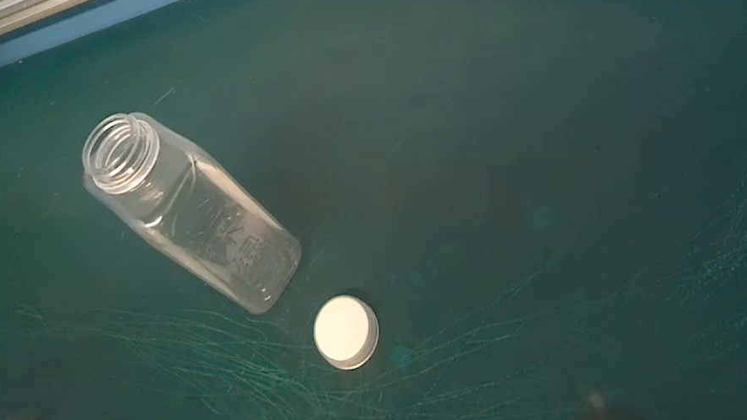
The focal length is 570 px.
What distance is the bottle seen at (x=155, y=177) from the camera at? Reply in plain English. The bottle seen at (x=155, y=177) is at a depth of 305 mm.
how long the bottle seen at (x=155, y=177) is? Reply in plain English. The longest visible dimension of the bottle seen at (x=155, y=177) is 162 mm.
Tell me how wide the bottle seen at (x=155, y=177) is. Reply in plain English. The span of the bottle seen at (x=155, y=177) from edge to edge is 55 mm.
